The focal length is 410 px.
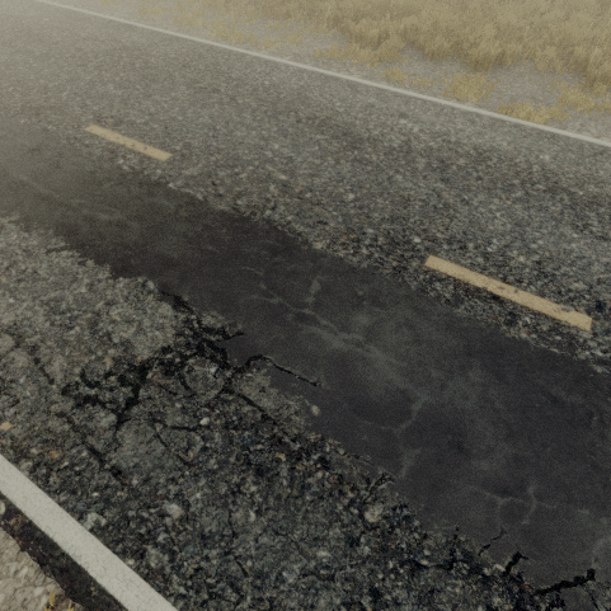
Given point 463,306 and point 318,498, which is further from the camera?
point 463,306

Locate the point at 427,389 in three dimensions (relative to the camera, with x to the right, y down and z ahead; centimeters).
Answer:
(97, 68, 336)

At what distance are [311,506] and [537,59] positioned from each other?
8.84m

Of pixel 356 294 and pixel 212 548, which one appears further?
pixel 356 294

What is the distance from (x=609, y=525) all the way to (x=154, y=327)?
3684 mm

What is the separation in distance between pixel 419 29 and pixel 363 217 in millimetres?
6005

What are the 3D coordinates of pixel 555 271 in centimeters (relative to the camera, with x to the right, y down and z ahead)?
(246, -34, 423)

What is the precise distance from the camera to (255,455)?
300 centimetres

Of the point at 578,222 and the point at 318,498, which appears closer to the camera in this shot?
the point at 318,498

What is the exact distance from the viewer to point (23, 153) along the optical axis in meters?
5.15

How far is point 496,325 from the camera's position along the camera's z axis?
12.4ft

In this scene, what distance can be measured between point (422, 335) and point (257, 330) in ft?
4.79

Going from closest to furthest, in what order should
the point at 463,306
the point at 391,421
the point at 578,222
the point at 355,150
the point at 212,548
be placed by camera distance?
the point at 212,548 → the point at 391,421 → the point at 463,306 → the point at 578,222 → the point at 355,150

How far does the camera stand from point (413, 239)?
4423mm

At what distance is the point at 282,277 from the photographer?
4016mm

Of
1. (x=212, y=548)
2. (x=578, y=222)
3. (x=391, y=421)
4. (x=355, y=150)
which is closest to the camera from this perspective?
(x=212, y=548)

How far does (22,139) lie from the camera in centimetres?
535

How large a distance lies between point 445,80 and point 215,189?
5027 mm

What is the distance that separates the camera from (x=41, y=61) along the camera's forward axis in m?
6.89

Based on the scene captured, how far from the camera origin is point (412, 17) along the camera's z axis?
8.10m

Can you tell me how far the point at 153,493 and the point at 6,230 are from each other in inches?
136

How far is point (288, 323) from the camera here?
145 inches

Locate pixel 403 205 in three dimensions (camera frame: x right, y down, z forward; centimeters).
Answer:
(111, -116, 478)
